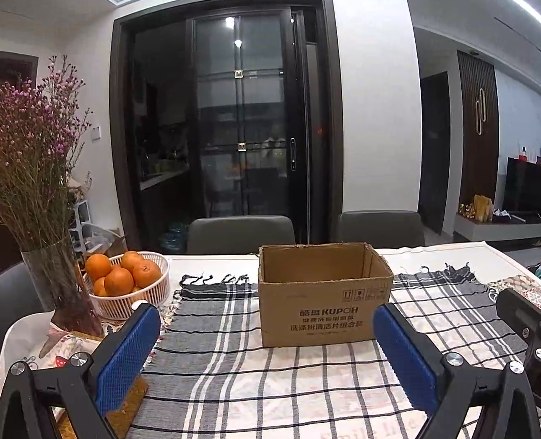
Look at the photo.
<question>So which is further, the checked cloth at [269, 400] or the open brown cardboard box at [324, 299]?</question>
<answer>the open brown cardboard box</answer>
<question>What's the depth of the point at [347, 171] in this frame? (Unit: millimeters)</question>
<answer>~1585 millimeters</answer>
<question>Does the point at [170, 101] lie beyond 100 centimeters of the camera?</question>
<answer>yep</answer>
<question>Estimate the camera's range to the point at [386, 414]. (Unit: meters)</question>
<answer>~0.276 meters</answer>
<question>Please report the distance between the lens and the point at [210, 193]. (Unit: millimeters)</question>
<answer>~1760 millimeters</answer>
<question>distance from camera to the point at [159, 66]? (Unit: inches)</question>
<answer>~63.2 inches</answer>
